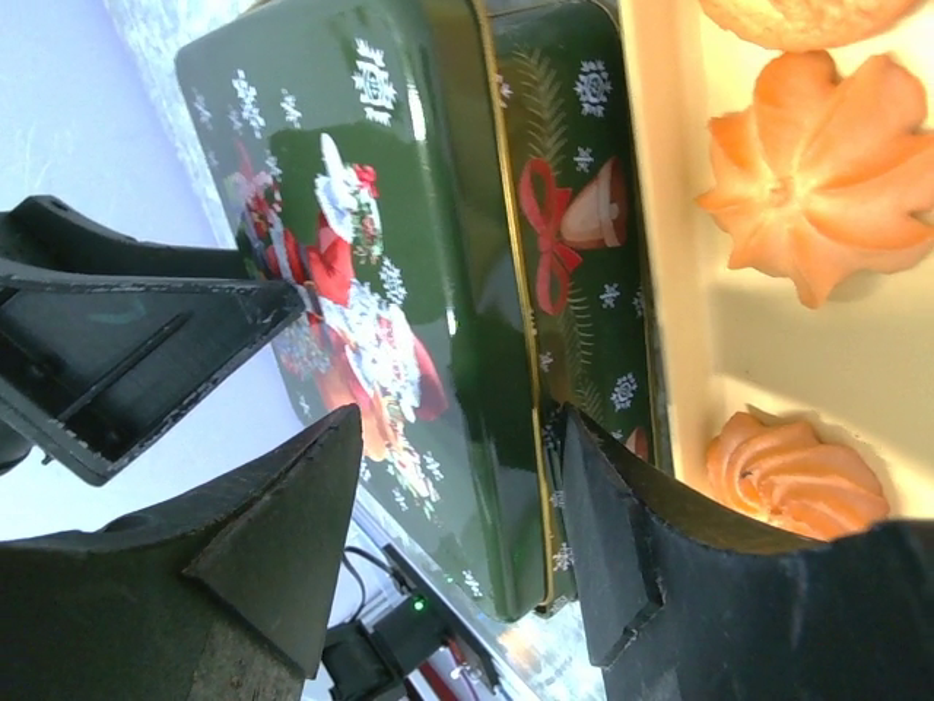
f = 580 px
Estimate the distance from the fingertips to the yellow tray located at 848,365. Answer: 8.8 centimeters
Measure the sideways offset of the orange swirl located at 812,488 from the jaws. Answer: 7.9 centimeters to the right
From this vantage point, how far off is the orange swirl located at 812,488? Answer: 12.6 centimeters
